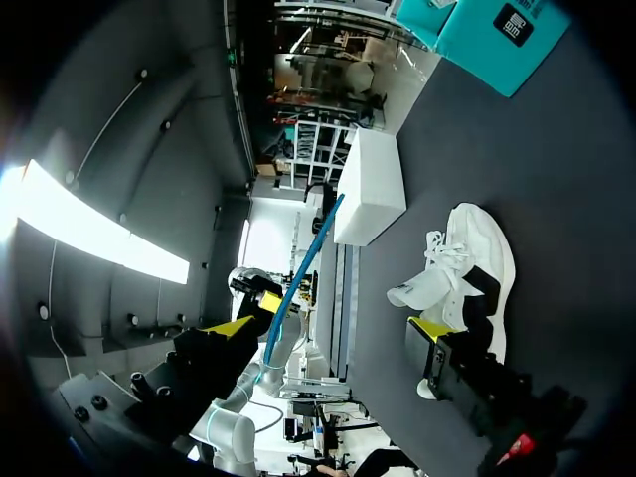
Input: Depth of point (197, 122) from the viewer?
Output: Looks like 2.84 metres.
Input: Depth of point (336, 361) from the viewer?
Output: Looks like 1.21 metres.
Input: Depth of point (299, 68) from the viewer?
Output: Looks like 3.39 metres.
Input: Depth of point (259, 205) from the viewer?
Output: Looks like 5.00 metres.
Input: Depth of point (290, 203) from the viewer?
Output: Looks like 5.03 metres.
